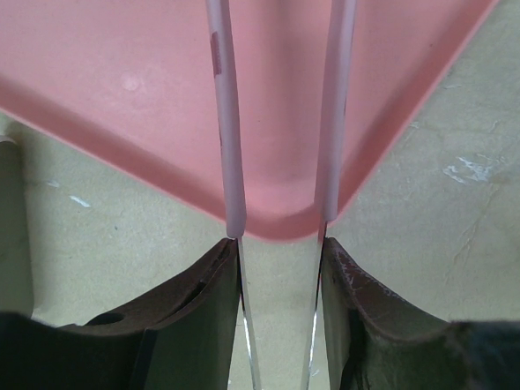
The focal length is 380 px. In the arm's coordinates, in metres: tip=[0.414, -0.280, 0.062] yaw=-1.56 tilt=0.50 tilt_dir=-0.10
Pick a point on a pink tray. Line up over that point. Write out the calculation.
Pink tray: at (70, 43)
Spot straight below the gripper: (279, 205)
Gap right in the image: about -0.084 m
Gap up in the image: about 0.074 m
Image right, in the arm's axes = (cos(yaw), sin(yaw)) = (cos(-1.56), sin(-1.56)) = (0.011, -1.000)
Image up, in the arm's axes = (-sin(yaw), cos(yaw)) = (1.000, 0.011)
Move = gap right * image right + gap up * image up = -0.084 * (0.011, -1.000) + 0.074 * (1.000, 0.011) = (0.073, 0.085) m
New position = tip + move = (0.414, -0.280) + (0.073, 0.085) = (0.487, -0.195) m
Distance to move = sqrt(0.073^2 + 0.085^2) = 0.112 m
Lined up already (within 0.02 m)? 0.112 >= 0.02, so no
